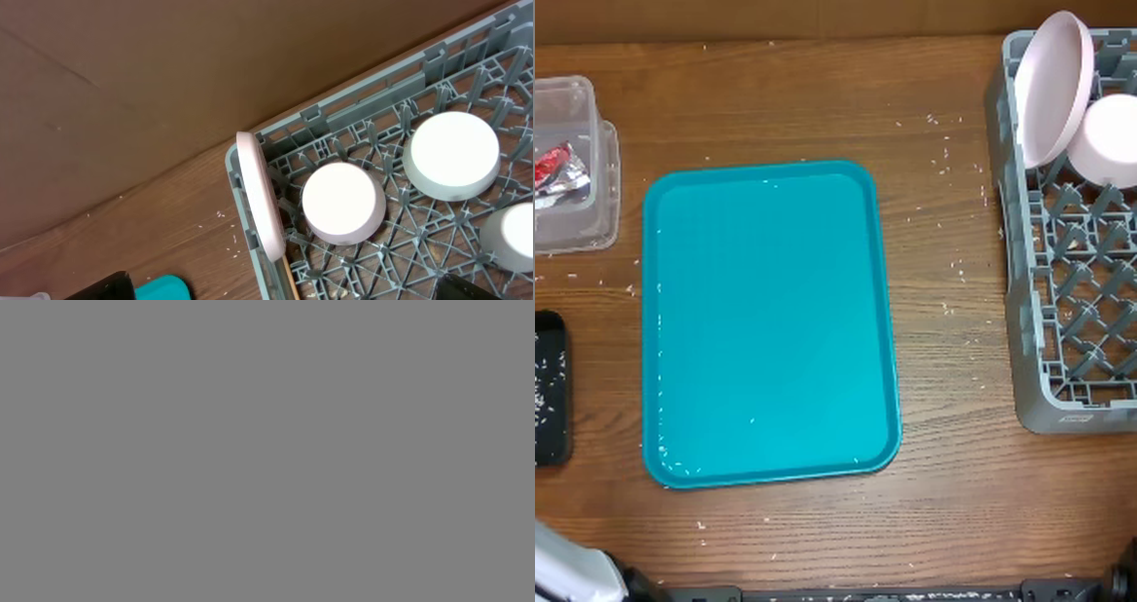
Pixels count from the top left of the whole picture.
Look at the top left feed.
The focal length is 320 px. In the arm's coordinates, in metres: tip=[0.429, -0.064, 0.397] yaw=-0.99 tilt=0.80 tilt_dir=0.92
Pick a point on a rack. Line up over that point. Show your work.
Rack: pixel (364, 283)
Where the gripper would land: (374, 278)
Offset right in the picture ≈ -0.014 m
Offset up in the picture ≈ -0.007 m
Picture right, in the arm's axes = (cos(yaw), sin(yaw)) = (cos(-0.99), sin(-0.99)) = (0.549, -0.836)
Picture up, in the arm's axes = (-sin(yaw), cos(yaw)) = (0.836, 0.549)
Move = offset right * picture right + offset up * picture up = -0.014 * (0.549, -0.836) + (-0.007) * (0.836, 0.549) = (-0.014, 0.008) m
Goal = tip + move = (0.429, -0.064) + (-0.014, 0.008) = (0.415, -0.056) m
Length of the move = sqrt((-0.014)^2 + 0.008^2) = 0.016 m
Lined up to begin with (within 0.02 m)? 0.016 < 0.02, so yes
